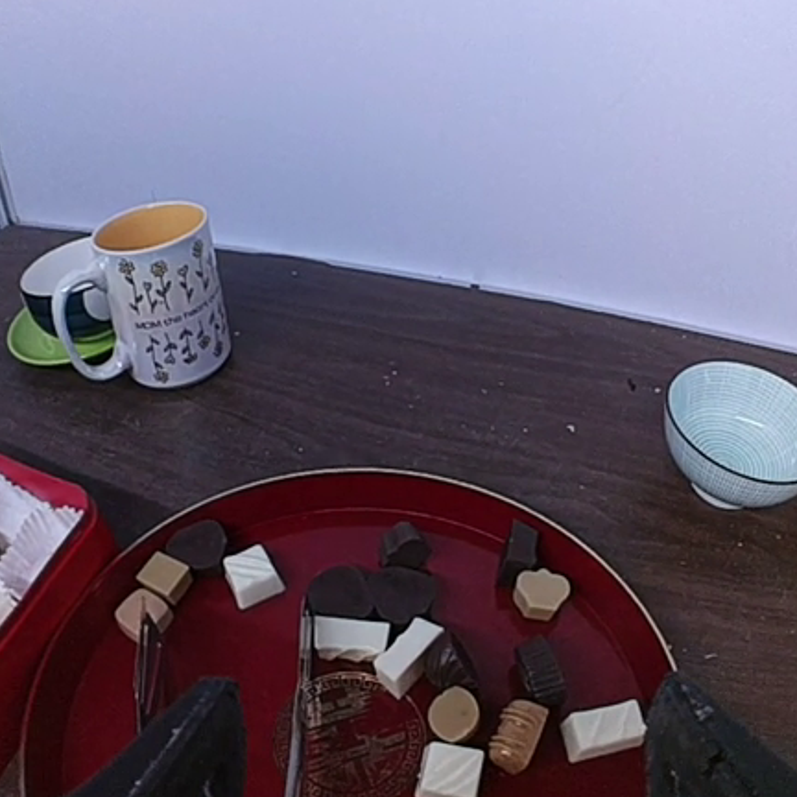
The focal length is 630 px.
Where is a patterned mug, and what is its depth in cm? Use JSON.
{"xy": [155, 272], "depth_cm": 38.2}
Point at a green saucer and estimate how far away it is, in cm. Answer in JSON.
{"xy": [28, 344], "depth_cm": 47.3}
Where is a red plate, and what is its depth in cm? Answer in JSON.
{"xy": [323, 519], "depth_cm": 34.9}
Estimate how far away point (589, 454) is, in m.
0.404
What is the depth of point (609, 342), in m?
0.510
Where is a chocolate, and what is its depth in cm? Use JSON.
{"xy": [401, 547], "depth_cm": 31.3}
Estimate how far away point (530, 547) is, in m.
0.311
